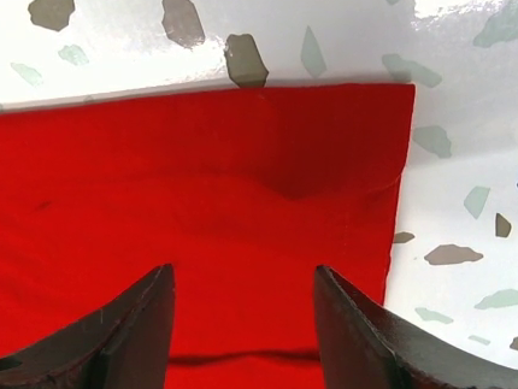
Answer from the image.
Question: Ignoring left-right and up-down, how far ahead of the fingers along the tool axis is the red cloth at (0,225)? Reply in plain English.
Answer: For the fingertips to be even with the red cloth at (0,225), the arm must advance 0.051 metres.

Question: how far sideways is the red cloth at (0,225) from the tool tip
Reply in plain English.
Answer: The lateral shift required before the jaws line up with the red cloth at (0,225) is 0.109 metres left.

